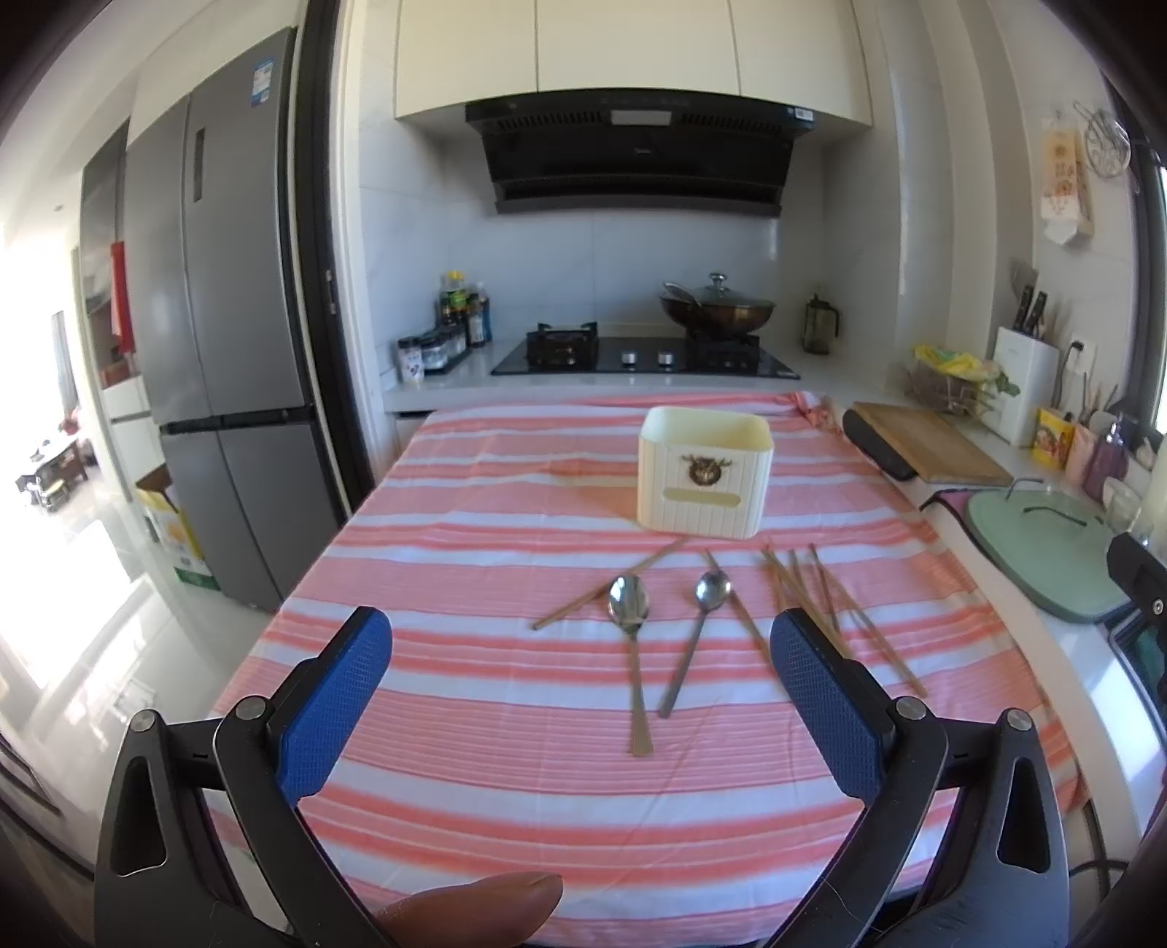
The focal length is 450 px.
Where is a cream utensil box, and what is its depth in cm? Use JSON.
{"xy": [702, 475], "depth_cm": 51.0}
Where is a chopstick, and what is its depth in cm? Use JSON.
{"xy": [678, 541], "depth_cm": 54.3}
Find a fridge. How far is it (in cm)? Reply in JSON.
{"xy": [225, 354], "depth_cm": 88.5}
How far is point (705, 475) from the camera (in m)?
0.51
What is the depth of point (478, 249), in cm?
131.4
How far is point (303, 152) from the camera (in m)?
0.62
